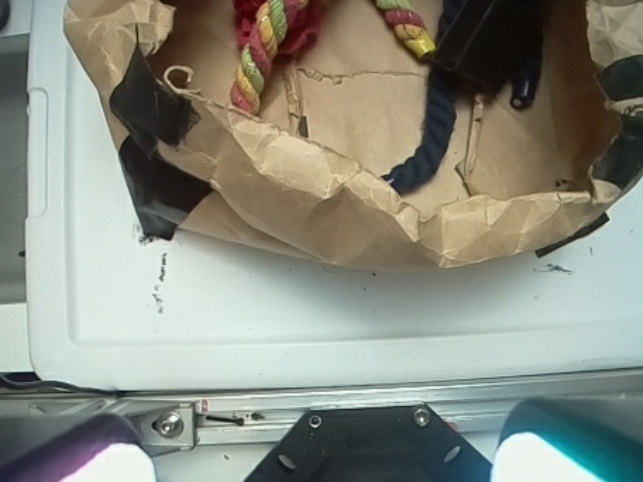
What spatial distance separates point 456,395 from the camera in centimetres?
26.0

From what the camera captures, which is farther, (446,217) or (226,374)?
(226,374)

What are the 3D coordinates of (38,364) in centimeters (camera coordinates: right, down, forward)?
(-17.1, 7.4, 26.5)

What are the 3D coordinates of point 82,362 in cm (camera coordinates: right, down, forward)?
(-14.2, 7.1, 26.3)

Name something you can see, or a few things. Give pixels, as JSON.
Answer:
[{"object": "paper-lined basket", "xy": [303, 193]}]

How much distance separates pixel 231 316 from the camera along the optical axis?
26.5 centimetres

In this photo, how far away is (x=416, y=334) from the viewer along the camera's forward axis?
263mm

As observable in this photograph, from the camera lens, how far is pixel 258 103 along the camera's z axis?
263 millimetres

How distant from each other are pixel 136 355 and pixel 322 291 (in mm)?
115

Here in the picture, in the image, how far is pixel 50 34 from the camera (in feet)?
0.95

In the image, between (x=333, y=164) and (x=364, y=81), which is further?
(x=364, y=81)

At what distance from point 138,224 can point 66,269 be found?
51 mm

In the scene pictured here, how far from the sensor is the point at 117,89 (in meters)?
0.18

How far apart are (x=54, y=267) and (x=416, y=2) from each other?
271 millimetres

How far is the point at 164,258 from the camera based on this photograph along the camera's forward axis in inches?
10.62

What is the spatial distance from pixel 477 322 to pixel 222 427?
0.519 ft

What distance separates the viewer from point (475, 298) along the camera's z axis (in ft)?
0.87

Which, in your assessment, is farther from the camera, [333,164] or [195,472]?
[195,472]
